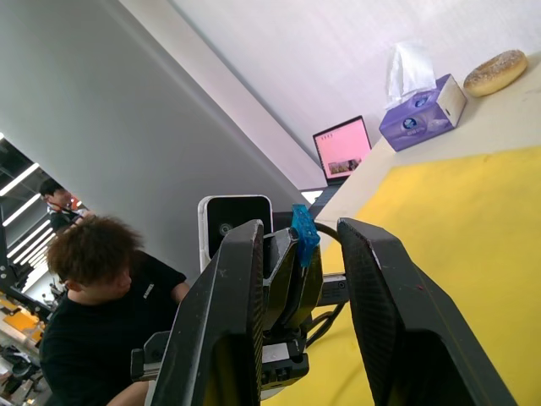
Checking pixel 227,285 against pixel 456,47, the farther from the camera turns out to be pixel 456,47.
The scene depth at the person near 94,314 is 869 millimetres.
The depth of pixel 392,261 is 72 millimetres.
The range from the camera to pixel 381,282 is 68 millimetres.
Of pixel 222,264 and pixel 515,84, the one nearer the lens is pixel 222,264.
The camera is separated from pixel 374,381 by 74 millimetres.
The 3D distance between pixel 515,84 and the person near 94,314 comes to 1039 millimetres.
